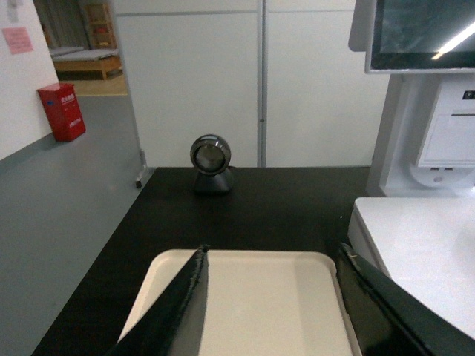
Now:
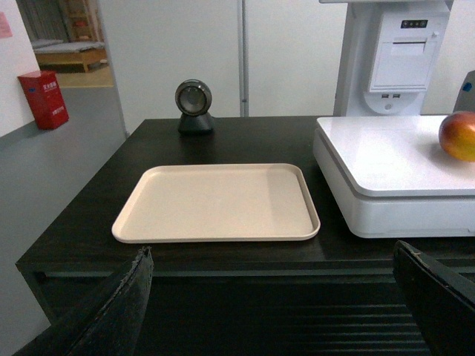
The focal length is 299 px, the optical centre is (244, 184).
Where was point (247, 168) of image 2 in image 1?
[271, 255]
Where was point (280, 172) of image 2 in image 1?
[311, 264]
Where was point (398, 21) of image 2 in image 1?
[460, 91]
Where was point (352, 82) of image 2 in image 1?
[396, 151]
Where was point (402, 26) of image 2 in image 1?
[465, 97]
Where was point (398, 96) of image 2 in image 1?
[451, 169]
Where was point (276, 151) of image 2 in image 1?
[304, 226]
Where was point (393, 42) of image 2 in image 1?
[452, 114]
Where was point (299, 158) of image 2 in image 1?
[331, 239]
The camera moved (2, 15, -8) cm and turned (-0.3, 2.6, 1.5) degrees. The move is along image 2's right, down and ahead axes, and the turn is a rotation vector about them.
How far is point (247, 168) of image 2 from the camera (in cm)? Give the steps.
Same point in image 1: (271, 255)
Lens distortion: small
With the camera's turn undone = (271, 255) rotated by (0.3, -2.6, -1.5) degrees = (259, 253)
Disparity in y = 253 − 168 = 85 px
Pixels from centre = 253 − 184 = 69 px
Depth = (focal length × move down − pixels from centre × move ahead) / disparity = (299 × 15 − 69 × (-8)) / 85 = (4485 − (-552)) / 85 = 5037 / 85 = 59.3 cm
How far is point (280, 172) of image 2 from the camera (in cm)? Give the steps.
Same point in image 1: (311, 264)
Lens distortion: small
With the camera's turn undone = (311, 264) rotated by (0.3, -2.6, -1.5) degrees = (299, 260)
Disparity in y = 260 − 172 = 88 px
Pixels from centre = 260 − 184 = 76 px
Depth = (focal length × move down − pixels from centre × move ahead) / disparity = (299 × 15 − 76 × (-8)) / 88 = (4485 − (-608)) / 88 = 5093 / 88 = 57.9 cm
